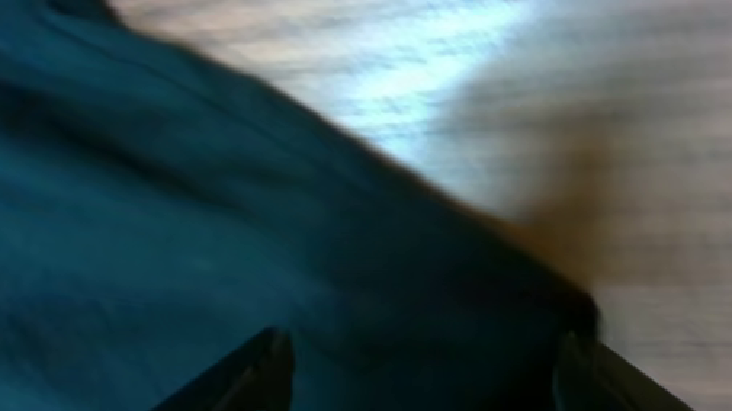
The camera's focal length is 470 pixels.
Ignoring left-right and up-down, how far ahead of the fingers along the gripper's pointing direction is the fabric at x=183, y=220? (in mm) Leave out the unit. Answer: 35
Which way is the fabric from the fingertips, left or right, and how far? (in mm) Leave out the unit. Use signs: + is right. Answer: -63
